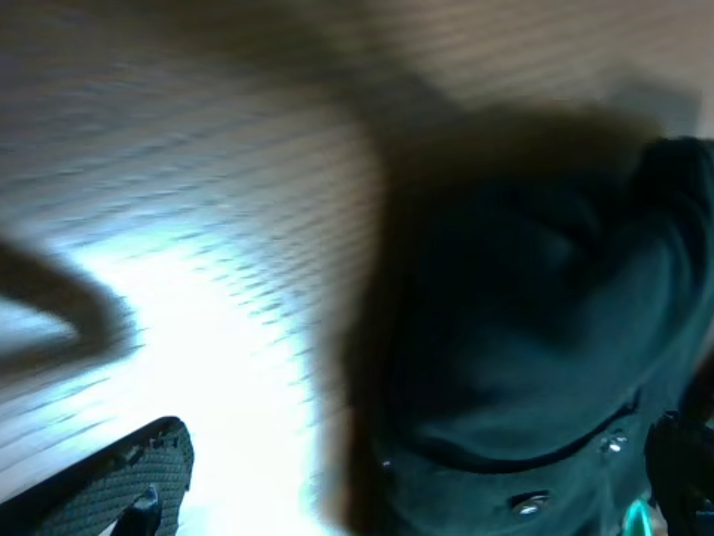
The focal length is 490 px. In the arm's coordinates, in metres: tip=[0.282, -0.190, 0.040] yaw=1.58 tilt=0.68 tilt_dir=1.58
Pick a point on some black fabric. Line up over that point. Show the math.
Black fabric: pixel (573, 267)
Where the gripper would land: (294, 325)
Offset right in the picture ≈ 0.057 m
Offset up in the picture ≈ 0.018 m
Picture right, in the arm's axes = (cos(yaw), sin(yaw)) = (cos(1.58), sin(1.58)) = (-0.009, 1.000)
Picture up, in the arm's axes = (-sin(yaw), cos(yaw)) = (-1.000, -0.009)
Move = offset right · picture right + offset up · picture up = 0.057 · (-0.009, 1.000) + 0.018 · (-1.000, -0.009) = (-0.019, 0.057) m
Goal = tip + move = (0.282, -0.190) + (-0.019, 0.057) = (0.263, -0.133) m
Distance to move = √((-0.019)² + 0.057²) = 0.060 m
Lined up before moving (within 0.02 m)? 0.060 ≥ 0.02, so no
